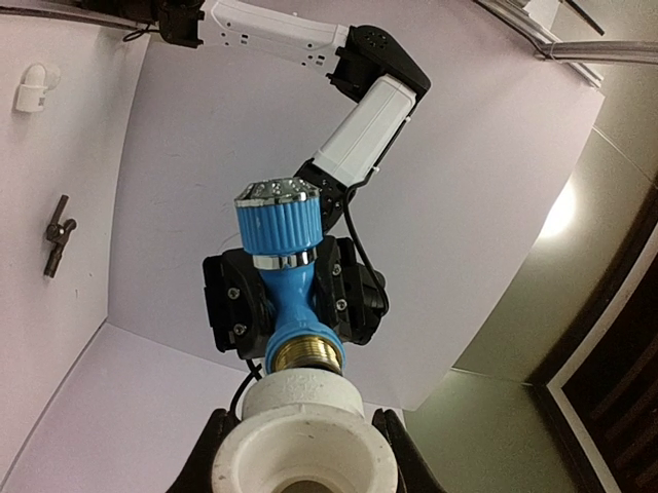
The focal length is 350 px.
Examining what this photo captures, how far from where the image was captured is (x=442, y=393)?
4.141ft

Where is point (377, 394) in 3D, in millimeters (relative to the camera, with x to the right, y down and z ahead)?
(169, 442, 989)

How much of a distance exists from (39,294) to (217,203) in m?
0.402

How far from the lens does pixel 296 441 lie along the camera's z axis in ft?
0.239

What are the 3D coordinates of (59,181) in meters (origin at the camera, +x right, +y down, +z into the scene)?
(-0.409, -0.103, 0.442)

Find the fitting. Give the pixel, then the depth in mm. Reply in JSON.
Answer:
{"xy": [305, 437], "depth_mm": 73}

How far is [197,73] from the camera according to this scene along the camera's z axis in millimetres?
600

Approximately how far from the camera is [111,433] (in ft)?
1.992

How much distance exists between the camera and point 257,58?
0.594 m

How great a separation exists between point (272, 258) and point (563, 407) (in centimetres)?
186.8

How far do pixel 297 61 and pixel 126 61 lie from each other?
0.332 metres

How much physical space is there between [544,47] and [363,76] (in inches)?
18.06

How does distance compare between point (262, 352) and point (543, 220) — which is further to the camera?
point (543, 220)

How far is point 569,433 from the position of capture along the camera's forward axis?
1205 millimetres

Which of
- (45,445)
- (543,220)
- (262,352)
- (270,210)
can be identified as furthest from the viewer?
(543,220)

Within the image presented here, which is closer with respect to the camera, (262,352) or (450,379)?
(262,352)

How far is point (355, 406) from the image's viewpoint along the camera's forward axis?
0.304ft

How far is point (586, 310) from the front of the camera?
1328 millimetres

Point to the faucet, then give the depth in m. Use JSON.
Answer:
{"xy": [293, 297], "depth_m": 0.151}
